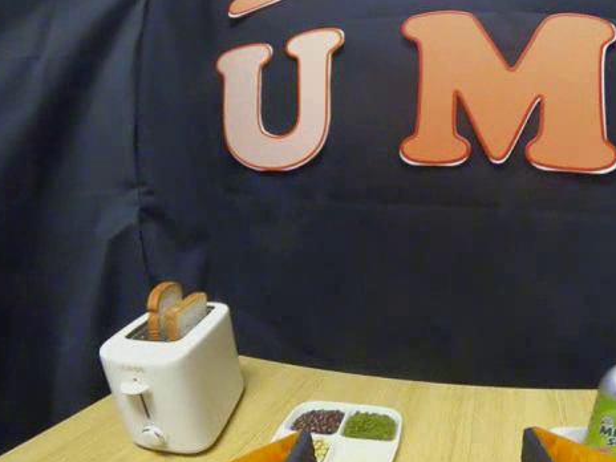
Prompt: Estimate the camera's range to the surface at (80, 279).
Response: 35.6 inches

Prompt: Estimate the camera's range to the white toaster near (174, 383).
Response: 17.8 inches

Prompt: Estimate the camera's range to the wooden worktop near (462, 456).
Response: 17.5 inches

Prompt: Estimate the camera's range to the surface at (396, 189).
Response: 28.5 inches

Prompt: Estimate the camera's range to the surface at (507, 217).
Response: 25.1 inches

